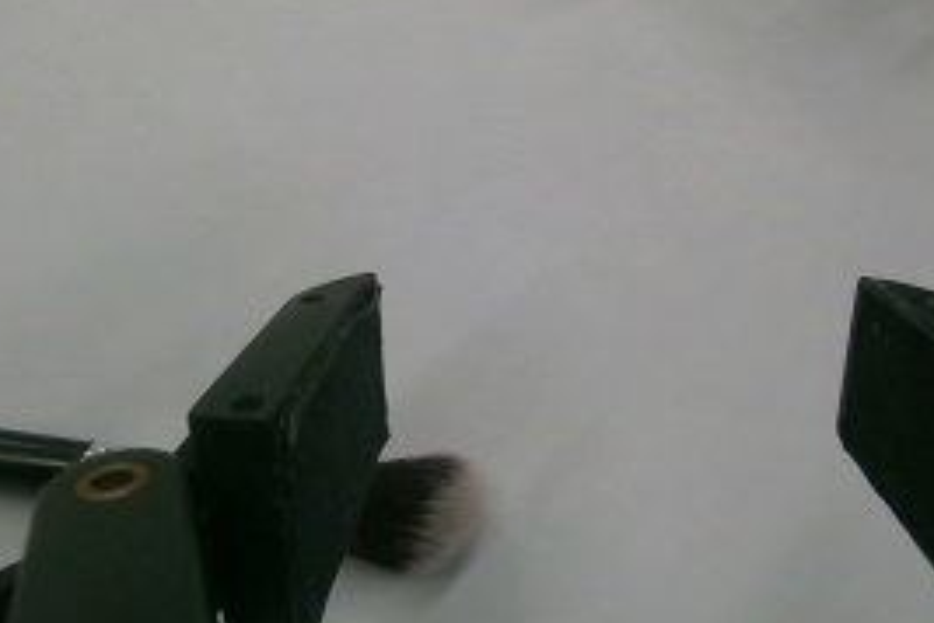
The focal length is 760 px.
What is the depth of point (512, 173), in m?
0.24
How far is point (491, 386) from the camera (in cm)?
19.6
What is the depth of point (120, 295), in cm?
18.7
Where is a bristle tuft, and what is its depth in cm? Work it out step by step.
Location: (421, 512)
Edges: (406, 576), (443, 452)
Span in the image = sqrt((443 - 406)^2 + (576 - 452)^2) = 129 px
True span ≈ 2.7 cm
Distance = focal length * true span / span in the image = 760 * 2.7 / 129 = 15.9 cm
